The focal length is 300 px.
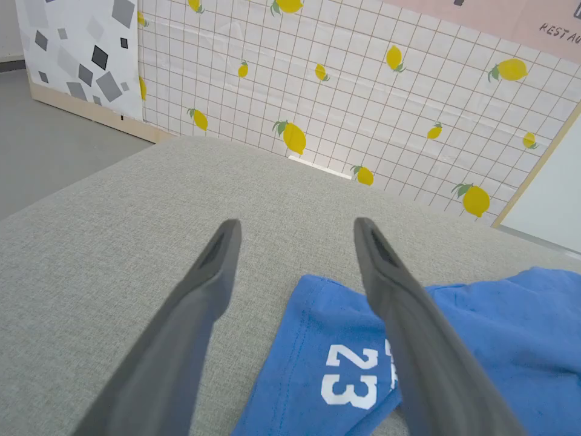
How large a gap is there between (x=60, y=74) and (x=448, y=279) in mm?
1403

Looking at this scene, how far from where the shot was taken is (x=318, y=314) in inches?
8.44

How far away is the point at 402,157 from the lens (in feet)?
2.88

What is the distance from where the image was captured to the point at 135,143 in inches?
42.12

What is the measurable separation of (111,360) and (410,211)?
0.36 meters

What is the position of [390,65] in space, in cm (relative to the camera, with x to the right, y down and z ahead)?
(26.2, -40.2, 76.4)

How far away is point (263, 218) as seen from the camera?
30.9 cm

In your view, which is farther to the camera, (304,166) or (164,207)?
(304,166)

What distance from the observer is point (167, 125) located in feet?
3.41

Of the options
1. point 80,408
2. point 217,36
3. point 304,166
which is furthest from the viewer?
point 217,36

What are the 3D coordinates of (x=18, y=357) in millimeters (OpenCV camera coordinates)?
(-159, 82, 165)

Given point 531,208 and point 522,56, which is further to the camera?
point 531,208

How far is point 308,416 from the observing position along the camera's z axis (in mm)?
166

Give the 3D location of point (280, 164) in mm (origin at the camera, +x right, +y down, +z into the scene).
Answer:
(-16, -80, 434)

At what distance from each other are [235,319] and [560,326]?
0.24m

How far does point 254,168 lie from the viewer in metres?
0.40

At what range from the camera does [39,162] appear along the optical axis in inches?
34.25

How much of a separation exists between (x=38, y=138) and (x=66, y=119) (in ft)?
0.59

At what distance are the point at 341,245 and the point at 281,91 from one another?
707 millimetres

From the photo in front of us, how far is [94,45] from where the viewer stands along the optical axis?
945 mm

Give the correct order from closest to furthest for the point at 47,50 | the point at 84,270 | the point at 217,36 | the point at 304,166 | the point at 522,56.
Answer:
the point at 84,270, the point at 304,166, the point at 522,56, the point at 217,36, the point at 47,50

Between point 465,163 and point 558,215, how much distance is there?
48.9 cm

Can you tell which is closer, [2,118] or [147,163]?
[147,163]
